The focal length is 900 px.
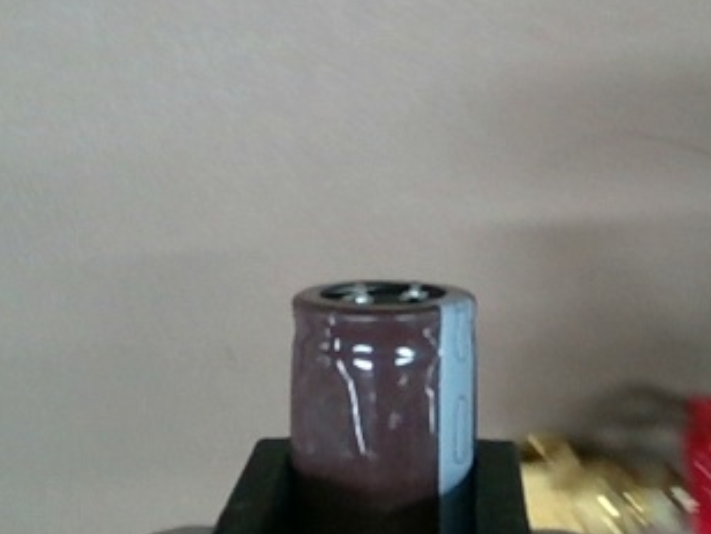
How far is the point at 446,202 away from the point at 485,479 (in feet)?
0.43

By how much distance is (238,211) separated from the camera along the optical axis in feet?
0.92

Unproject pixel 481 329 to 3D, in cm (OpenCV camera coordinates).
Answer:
(3.9, 1.9, 27.2)

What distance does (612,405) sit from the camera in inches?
10.55

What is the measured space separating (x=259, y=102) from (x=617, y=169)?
0.11 metres

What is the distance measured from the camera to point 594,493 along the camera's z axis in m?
0.25

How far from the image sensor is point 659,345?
0.26 meters

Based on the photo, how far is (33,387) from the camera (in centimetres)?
30.9

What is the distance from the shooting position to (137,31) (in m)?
0.28

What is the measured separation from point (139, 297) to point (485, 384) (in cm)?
11.3

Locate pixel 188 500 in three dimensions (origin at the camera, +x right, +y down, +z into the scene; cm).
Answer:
(-5.4, 7.5, 30.6)

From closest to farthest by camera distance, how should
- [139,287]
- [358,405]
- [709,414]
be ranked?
[358,405]
[709,414]
[139,287]

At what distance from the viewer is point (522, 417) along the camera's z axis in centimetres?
27.5

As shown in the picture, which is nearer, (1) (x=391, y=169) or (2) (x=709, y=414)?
(2) (x=709, y=414)

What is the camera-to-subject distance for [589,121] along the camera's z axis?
0.25m

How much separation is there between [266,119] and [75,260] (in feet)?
0.26

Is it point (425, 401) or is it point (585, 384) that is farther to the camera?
point (585, 384)

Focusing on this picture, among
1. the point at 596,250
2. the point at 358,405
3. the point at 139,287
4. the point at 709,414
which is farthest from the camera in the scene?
the point at 139,287

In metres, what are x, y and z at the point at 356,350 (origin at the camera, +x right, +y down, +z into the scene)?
(0.000, 0.012, 0.138)

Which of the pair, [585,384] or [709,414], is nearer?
[709,414]

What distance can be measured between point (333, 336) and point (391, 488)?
0.03 metres

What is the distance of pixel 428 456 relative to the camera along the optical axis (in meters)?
0.14

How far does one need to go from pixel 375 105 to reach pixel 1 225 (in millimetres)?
129
